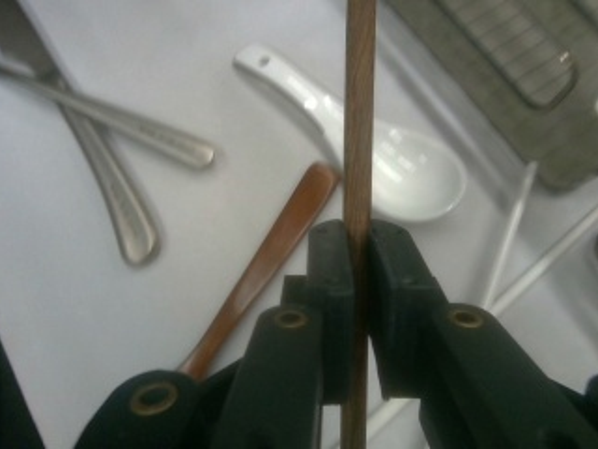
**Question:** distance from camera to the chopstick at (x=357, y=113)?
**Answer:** 0.096 m

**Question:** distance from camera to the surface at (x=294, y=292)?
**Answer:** 0.082 m

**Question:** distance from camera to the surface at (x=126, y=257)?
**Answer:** 0.184 m

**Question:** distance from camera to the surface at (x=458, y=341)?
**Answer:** 0.062 m

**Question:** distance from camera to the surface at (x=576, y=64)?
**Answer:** 0.136 m

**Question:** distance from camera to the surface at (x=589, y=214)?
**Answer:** 0.183 m

